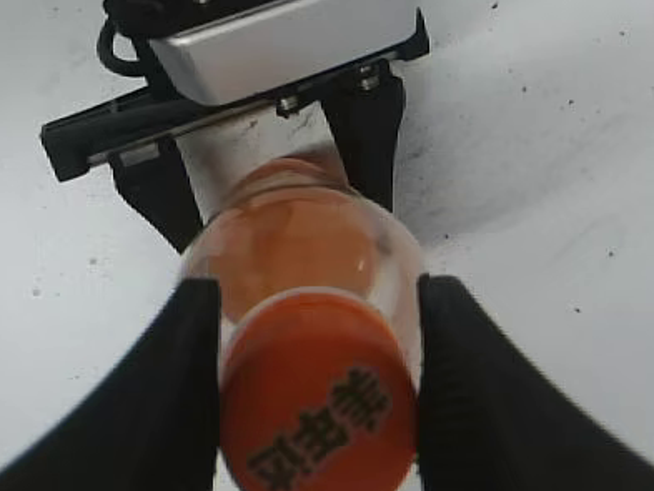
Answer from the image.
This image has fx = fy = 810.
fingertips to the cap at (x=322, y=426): 1.7 centimeters.
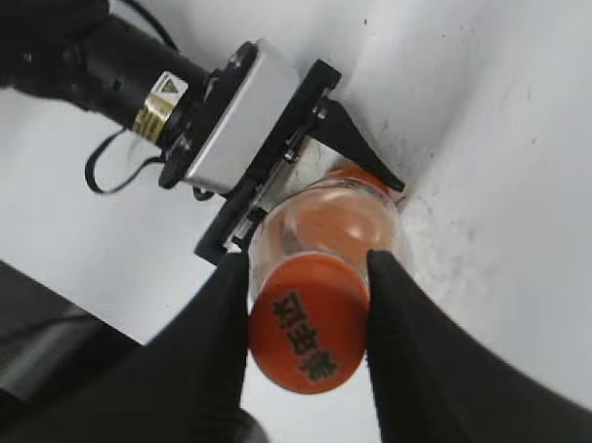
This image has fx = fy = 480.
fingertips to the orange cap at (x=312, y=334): 2.0 centimeters.
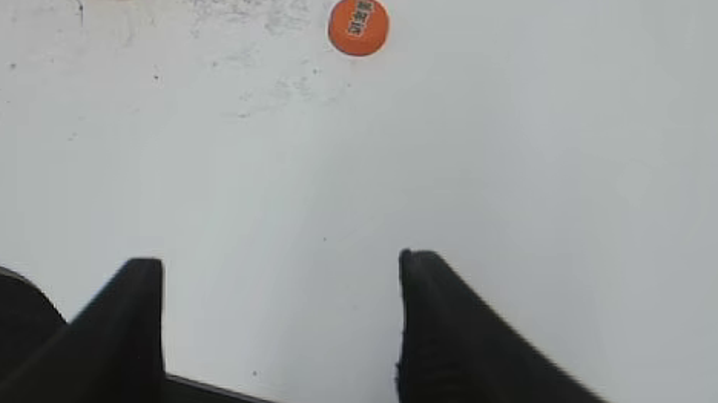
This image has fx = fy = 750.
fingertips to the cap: 25.4 centimeters.
